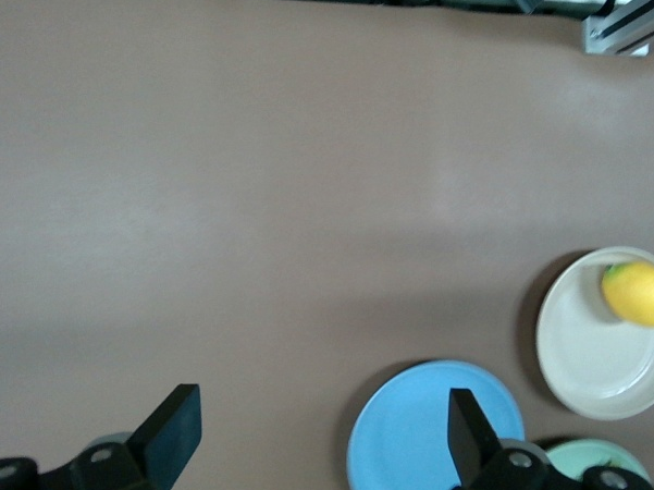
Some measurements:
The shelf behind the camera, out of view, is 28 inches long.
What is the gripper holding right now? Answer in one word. Nothing
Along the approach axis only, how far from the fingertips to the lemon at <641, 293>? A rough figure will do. 28 centimeters
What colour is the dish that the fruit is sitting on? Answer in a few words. Off-white
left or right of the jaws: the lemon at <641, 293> right
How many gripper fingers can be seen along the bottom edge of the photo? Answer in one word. Two
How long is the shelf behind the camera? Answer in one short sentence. The shelf is 28 inches long.
